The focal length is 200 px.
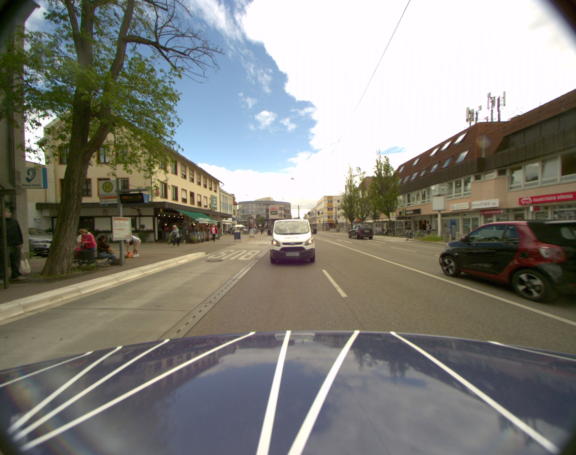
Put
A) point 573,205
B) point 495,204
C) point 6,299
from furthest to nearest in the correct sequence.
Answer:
point 495,204
point 573,205
point 6,299

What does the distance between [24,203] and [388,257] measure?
15.5 metres

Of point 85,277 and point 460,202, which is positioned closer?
point 85,277

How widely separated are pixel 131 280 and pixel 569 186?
92.4 feet

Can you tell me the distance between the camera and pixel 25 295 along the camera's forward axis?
488 centimetres

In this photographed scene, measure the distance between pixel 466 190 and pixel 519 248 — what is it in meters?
25.4

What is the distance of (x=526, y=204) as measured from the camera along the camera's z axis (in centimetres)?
1804

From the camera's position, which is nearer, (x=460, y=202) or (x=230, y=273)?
(x=230, y=273)

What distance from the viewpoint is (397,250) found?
513 inches

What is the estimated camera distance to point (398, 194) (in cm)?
3009

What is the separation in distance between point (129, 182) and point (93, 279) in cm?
1623

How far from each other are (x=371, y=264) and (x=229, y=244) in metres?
13.6

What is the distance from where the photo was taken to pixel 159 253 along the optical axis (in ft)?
42.5

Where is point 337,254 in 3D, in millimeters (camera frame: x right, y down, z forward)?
(2805, 1431, 11823)

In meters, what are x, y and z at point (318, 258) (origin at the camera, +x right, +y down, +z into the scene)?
(1.56, 1.50, 10.70)

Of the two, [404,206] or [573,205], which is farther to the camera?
[404,206]

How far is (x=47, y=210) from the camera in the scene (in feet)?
59.3

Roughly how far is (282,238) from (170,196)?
18748 mm

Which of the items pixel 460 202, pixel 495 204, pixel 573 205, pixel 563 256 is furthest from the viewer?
pixel 460 202

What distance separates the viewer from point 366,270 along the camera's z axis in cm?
738

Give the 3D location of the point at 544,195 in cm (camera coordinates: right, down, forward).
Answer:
(2118, -280, 1677)

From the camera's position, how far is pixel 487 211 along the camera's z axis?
21.5 m

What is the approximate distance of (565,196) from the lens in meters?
15.4
